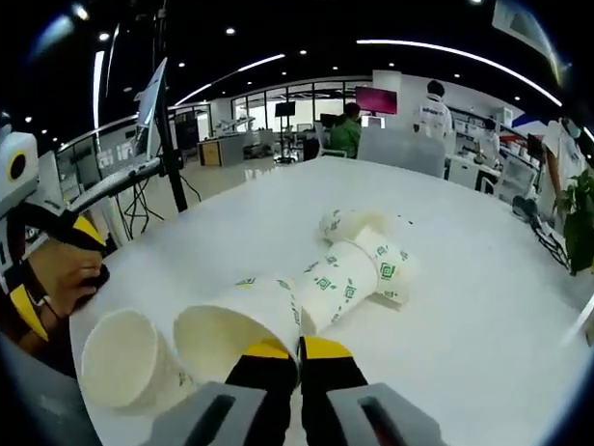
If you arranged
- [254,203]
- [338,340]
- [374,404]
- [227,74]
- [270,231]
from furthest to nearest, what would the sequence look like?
1. [227,74]
2. [254,203]
3. [270,231]
4. [338,340]
5. [374,404]

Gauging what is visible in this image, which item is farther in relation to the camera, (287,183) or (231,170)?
(231,170)

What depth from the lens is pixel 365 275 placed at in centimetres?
18.6

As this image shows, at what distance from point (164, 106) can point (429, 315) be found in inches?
28.45

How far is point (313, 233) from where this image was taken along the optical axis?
1.189 ft

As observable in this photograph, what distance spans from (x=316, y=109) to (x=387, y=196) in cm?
536.3

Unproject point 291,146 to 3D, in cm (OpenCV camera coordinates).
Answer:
(-13.1, -194.2, 488.1)

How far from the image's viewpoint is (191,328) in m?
0.085

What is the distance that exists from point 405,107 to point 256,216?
4.697 metres

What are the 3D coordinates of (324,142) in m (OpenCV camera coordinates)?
(0.317, -0.939, 2.218)

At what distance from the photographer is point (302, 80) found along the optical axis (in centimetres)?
471.3

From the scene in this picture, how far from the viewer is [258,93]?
203.21 inches

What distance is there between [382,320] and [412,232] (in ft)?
0.750

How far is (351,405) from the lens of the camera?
42 millimetres

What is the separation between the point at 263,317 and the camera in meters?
0.086

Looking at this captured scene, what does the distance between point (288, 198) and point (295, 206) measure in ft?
0.173

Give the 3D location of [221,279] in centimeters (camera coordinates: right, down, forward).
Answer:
(-10.6, 7.7, 26.1)

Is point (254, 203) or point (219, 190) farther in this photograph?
point (219, 190)

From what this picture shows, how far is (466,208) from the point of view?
18.64 inches

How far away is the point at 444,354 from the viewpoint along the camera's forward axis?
137mm

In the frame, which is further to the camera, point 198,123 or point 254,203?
point 198,123

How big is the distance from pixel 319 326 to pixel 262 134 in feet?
17.883

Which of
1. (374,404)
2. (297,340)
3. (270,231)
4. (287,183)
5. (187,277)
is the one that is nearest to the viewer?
(374,404)
